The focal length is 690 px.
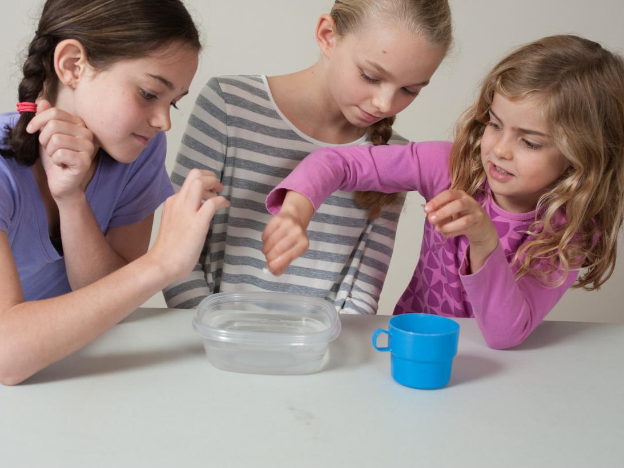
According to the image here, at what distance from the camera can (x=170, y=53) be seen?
1.10m

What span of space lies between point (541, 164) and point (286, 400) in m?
0.65

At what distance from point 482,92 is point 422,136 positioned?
136cm

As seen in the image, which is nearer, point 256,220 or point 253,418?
point 253,418

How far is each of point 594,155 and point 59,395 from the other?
966 mm

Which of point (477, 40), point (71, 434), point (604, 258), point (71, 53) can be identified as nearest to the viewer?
point (71, 434)

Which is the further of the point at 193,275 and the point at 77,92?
the point at 193,275

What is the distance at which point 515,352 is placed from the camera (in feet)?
3.63

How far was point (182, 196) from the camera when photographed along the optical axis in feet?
3.30

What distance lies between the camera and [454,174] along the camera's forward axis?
137 centimetres

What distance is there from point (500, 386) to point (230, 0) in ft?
6.11

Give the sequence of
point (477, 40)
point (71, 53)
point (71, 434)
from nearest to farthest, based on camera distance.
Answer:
point (71, 434) < point (71, 53) < point (477, 40)

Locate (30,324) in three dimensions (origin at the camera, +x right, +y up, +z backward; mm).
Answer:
(-369, -119, -906)

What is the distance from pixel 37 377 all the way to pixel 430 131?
2.02 metres

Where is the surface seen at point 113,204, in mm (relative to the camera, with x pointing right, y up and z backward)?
(-369, 55, -1285)

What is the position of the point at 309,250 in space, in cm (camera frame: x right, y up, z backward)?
(-1, -4, -153)

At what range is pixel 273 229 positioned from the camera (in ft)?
3.48

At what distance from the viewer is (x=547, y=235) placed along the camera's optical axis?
1.27 meters

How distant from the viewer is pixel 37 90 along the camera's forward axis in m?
1.13

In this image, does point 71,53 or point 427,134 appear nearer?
point 71,53

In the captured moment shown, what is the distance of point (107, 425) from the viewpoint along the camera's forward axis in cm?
80

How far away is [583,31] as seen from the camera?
2502 millimetres

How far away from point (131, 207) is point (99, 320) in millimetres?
417
